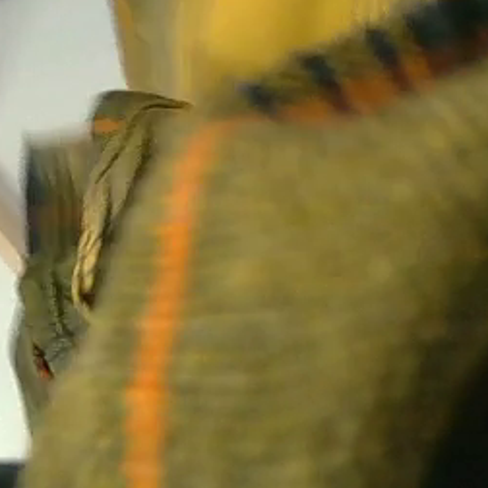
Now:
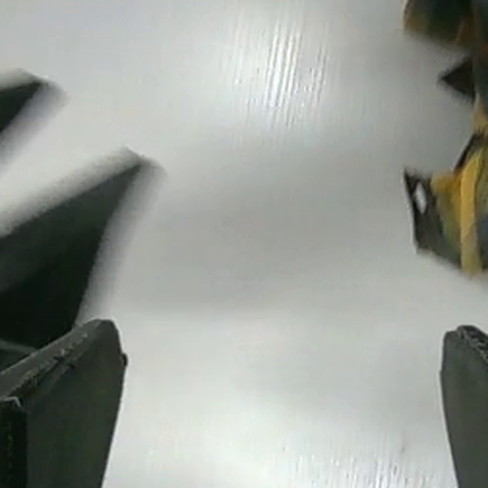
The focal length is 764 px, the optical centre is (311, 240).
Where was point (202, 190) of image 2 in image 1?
out of view
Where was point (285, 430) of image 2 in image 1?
out of view
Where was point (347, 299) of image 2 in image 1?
out of view
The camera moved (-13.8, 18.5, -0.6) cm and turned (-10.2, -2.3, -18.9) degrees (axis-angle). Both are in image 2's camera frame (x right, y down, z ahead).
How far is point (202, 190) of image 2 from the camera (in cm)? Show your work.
Match in image 1: out of view, so can't triangulate
Estimated depth: about 50.1 cm
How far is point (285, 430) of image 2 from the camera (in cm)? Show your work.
Match in image 1: out of view, so can't triangulate
Estimated depth: about 46.2 cm
